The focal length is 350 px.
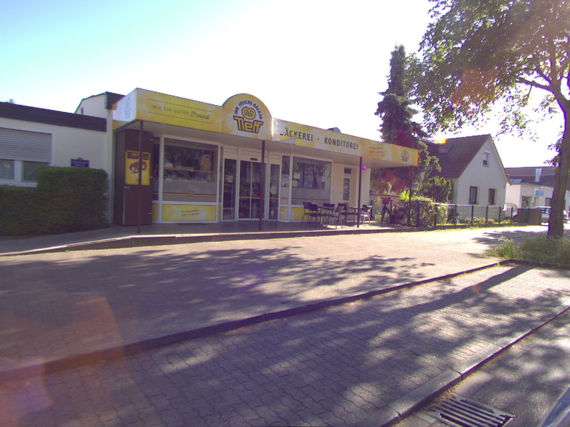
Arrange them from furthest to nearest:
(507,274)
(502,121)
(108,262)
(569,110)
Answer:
(502,121), (569,110), (507,274), (108,262)

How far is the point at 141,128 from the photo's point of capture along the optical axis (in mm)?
8513

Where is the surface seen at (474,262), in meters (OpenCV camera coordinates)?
(4.52, 1.11, 8.30)

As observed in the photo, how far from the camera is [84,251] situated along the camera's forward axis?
7.10 metres

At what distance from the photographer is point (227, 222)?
11.4 m

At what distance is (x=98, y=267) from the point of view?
5867mm

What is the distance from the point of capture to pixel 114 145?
10.4 m

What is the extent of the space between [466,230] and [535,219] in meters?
13.3

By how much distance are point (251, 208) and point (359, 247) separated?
16.1ft

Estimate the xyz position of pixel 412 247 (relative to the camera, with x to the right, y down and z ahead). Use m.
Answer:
(3.65, 0.93, 10.00)

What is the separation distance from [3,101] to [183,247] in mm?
5849

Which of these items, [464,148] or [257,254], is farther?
[464,148]

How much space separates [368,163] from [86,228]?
1241 cm

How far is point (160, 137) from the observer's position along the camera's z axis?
10.4m

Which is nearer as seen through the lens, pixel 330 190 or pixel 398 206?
pixel 330 190

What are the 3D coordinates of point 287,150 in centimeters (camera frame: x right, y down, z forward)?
(10, -231, 1352)

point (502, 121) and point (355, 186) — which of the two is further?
point (355, 186)

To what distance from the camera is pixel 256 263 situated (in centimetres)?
684

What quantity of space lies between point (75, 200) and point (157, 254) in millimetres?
3141

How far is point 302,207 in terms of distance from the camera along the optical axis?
1398 centimetres

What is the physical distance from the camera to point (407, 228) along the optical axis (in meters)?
14.9

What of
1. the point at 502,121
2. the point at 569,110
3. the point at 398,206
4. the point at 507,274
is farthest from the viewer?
the point at 398,206

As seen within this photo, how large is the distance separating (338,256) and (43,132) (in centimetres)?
830
